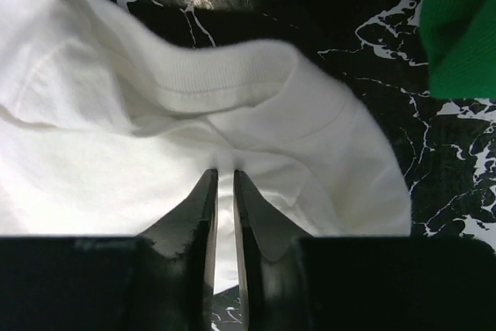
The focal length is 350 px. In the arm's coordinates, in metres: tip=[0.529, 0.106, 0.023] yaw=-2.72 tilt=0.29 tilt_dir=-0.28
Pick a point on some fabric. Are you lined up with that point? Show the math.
Fabric: pixel (464, 5)
Where the gripper would land: (224, 177)
Error right in the picture: about 0.058 m
Error up in the picture: about 0.083 m
Picture right, in the arm's axes = (cos(yaw), sin(yaw)) = (cos(-2.72), sin(-2.72)) = (-0.912, -0.409)
Picture up, in the arm's axes = (-sin(yaw), cos(yaw)) = (0.409, -0.912)
Move = error right * picture right + error up * picture up = 0.058 * (-0.912, -0.409) + 0.083 * (0.409, -0.912) = (-0.019, -0.099) m
Goal = tip + move = (0.529, 0.106) + (-0.019, -0.099) = (0.510, 0.007) m
Distance to move = sqrt((-0.019)^2 + (-0.099)^2) = 0.101 m
Lined up (within 0.02 m)? 0.101 >= 0.02, so no
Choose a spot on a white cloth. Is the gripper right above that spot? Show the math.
White cloth: pixel (85, 124)
Where the gripper would land: (224, 177)
Error right in the picture: about -0.052 m
Error up in the picture: about 0.028 m
Picture right, in the arm's axes = (cos(yaw), sin(yaw)) = (cos(-2.72), sin(-2.72)) = (-0.912, -0.409)
Picture up, in the arm's axes = (-sin(yaw), cos(yaw)) = (0.409, -0.912)
Move = error right * picture right + error up * picture up = -0.052 * (-0.912, -0.409) + 0.028 * (0.409, -0.912) = (0.059, -0.004) m
Goal = tip + move = (0.529, 0.106) + (0.059, -0.004) = (0.588, 0.102) m
Distance to move = sqrt(0.059^2 + (-0.004)^2) = 0.059 m
Lined up (within 0.02 m)? 0.059 >= 0.02, so no
